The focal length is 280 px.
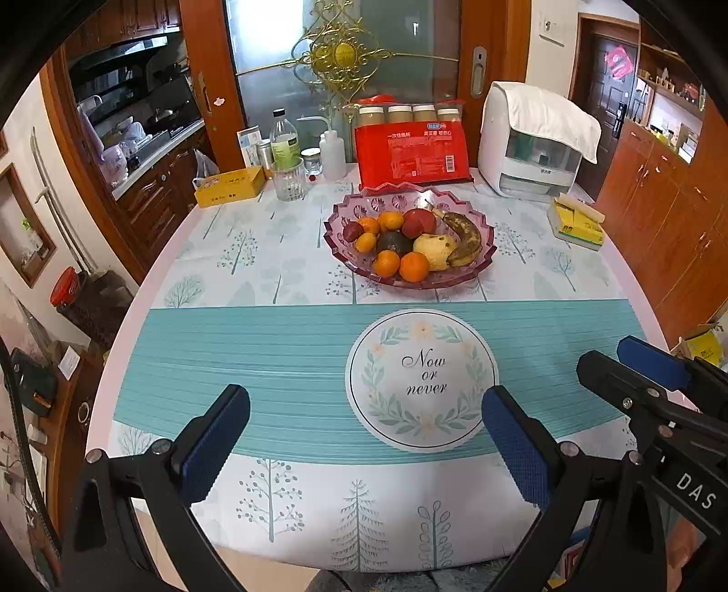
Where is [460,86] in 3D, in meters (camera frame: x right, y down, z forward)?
(0.264, -0.593, 0.540)

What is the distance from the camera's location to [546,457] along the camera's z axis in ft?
0.201

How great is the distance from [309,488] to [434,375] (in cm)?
21.1

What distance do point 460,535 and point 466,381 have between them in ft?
0.659

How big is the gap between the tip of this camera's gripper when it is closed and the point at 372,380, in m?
0.228

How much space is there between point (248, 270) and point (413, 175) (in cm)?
41.8

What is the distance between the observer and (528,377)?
1.100 feet

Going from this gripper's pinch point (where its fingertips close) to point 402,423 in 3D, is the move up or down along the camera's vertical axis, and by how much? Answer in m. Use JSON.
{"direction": "down", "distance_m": 0.103}

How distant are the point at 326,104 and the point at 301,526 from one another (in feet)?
2.977

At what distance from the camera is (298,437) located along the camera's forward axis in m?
0.307

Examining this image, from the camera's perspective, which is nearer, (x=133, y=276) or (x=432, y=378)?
(x=432, y=378)

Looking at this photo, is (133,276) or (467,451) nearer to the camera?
(467,451)

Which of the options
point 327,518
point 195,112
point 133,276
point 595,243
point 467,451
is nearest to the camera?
point 327,518

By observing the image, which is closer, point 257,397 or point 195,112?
point 257,397

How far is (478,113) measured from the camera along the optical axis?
0.591 m

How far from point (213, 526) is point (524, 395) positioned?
1.440ft

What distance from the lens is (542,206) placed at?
595 millimetres

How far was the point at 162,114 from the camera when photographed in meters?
1.228

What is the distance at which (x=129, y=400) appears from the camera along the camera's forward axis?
0.324 metres

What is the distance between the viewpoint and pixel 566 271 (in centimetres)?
45.3

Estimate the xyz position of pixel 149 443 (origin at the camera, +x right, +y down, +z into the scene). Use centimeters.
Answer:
(-31.4, 19.8, 28.6)

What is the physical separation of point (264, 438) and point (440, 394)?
22.8 centimetres

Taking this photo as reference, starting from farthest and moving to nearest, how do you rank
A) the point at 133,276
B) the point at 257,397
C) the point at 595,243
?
the point at 133,276, the point at 595,243, the point at 257,397

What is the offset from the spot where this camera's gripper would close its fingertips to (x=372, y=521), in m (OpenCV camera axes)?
(0.012, 0.200, 0.113)

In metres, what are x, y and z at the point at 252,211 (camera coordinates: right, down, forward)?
(-0.262, -0.231, 0.603)

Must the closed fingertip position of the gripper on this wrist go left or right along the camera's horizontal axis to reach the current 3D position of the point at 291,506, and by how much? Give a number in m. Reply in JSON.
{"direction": "left", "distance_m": 0.081}

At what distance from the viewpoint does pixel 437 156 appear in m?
0.576
